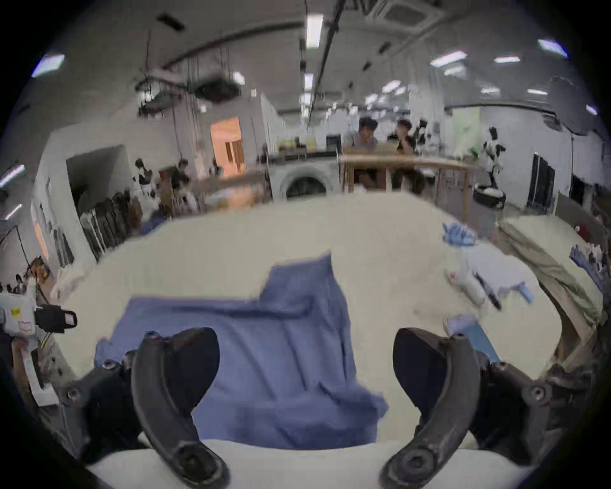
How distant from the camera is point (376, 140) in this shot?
198.0 cm

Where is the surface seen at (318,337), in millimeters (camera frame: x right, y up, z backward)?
(22, -162, -289)

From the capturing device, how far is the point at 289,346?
0.283m

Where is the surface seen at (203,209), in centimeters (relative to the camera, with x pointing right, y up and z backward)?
(-116.1, 40.4, -182.2)

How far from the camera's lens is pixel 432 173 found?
3.338 metres

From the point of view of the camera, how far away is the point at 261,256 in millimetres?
555

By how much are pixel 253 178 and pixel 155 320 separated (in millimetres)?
1476

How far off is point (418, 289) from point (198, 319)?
1.644 ft

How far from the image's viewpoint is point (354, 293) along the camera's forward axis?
1.243ft

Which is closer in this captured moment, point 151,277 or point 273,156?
point 151,277

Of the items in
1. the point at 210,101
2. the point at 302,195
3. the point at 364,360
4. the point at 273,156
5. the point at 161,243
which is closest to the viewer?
the point at 364,360

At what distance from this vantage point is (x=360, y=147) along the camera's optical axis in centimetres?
199.5

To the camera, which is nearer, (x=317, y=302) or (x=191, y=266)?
(x=317, y=302)

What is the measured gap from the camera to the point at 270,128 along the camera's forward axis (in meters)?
6.033

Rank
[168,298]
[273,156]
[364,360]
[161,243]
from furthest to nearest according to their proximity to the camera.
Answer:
[273,156], [161,243], [168,298], [364,360]

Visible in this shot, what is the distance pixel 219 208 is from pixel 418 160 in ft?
6.716

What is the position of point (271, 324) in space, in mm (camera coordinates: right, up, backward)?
(-67, -155, -327)

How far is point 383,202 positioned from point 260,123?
20.140 feet

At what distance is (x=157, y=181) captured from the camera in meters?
4.017

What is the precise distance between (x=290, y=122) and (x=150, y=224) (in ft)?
26.789

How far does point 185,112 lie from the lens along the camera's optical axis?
402.3cm

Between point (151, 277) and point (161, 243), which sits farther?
point (161, 243)

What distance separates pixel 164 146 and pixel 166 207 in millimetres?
2957
